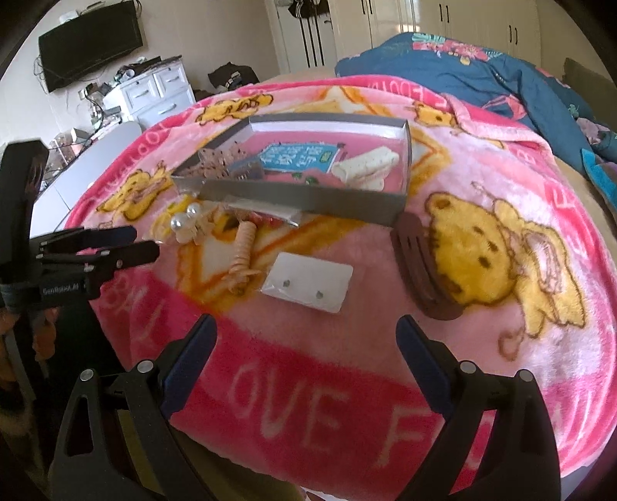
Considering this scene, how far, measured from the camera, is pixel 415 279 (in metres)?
0.166

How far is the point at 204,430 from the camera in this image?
4.96 inches

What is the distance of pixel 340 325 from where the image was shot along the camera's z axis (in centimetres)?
15.8

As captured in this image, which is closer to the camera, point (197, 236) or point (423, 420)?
point (423, 420)

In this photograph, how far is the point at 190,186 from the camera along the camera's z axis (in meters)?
0.274

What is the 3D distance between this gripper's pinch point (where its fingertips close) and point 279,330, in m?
0.044

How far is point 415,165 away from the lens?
28.5 cm

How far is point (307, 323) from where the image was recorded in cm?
16.3

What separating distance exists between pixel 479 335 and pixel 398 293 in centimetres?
7.4

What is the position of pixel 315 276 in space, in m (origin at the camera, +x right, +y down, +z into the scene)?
(0.007, 0.017, 0.176)

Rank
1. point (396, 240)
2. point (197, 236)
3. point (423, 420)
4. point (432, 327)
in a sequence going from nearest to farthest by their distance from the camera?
point (423, 420), point (432, 327), point (396, 240), point (197, 236)

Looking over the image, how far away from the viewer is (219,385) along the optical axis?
144mm

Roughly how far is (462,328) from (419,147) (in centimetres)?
28.6

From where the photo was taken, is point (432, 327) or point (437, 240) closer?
point (432, 327)

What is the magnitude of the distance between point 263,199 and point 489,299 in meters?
0.237

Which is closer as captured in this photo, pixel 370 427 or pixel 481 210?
pixel 370 427

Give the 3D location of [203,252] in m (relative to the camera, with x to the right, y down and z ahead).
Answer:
(-0.105, -0.001, 0.225)

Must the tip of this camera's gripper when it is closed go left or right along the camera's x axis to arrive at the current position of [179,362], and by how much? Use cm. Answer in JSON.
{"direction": "left", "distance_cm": 4.8}

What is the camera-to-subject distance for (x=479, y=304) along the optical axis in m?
0.145

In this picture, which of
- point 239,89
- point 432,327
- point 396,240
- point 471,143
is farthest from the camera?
point 239,89

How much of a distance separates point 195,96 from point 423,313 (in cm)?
192.1

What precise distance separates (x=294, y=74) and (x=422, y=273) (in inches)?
53.83

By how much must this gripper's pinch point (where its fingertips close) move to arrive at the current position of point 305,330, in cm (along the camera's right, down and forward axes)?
(-0.2, 1.8, 3.1)

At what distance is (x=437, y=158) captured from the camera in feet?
0.943

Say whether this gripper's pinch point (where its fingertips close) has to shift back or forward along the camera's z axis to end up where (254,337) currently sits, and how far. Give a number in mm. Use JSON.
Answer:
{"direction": "forward", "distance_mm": 34}

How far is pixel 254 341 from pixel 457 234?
0.205 meters

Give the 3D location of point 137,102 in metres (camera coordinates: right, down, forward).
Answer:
(-0.999, -0.891, 0.912)
